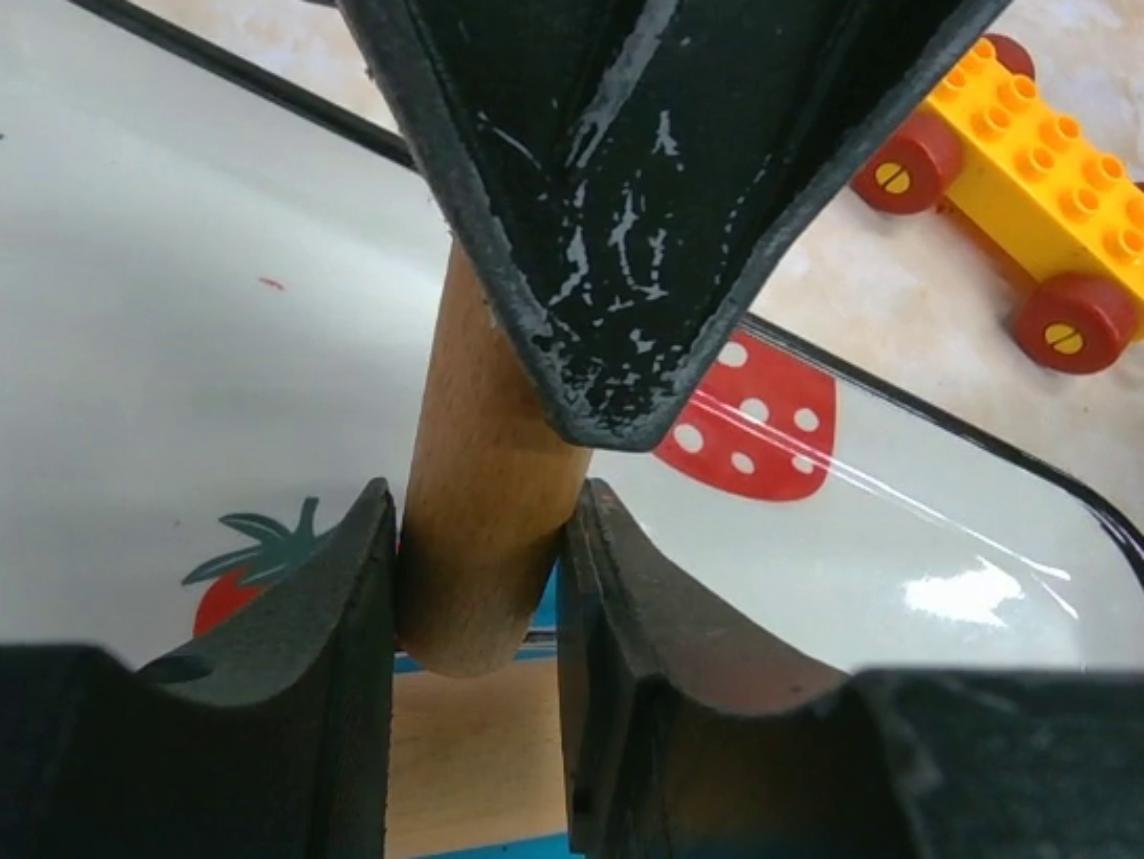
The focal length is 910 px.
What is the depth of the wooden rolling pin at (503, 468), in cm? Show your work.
Real span: about 2.3 cm
Endpoints: (413, 452), (582, 483)
Span in pixels = sqrt((582 - 413)^2 + (483 - 452)^2) = 172 px
Depth = focal length * real span / span in pixels = 910 * 2.3 / 172 = 12.2 cm
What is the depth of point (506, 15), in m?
0.068
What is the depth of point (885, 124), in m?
0.074
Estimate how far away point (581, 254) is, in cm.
8.2
